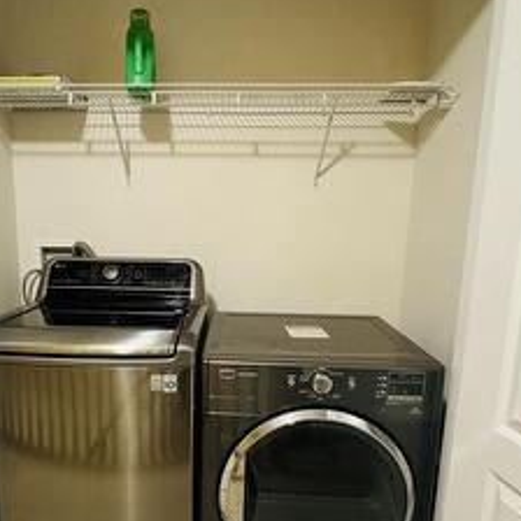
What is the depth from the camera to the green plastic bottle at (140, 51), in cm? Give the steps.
Edges: (140, 6), (140, 96)
Actual span across the line of sight ≈ 30.8 cm
Span in the image = 96 - 6 = 90 px
Focal length ≈ 480 px
Depth = focal length · actual span / span in the image = 480 · 30.8 / 90 = 164.3 cm
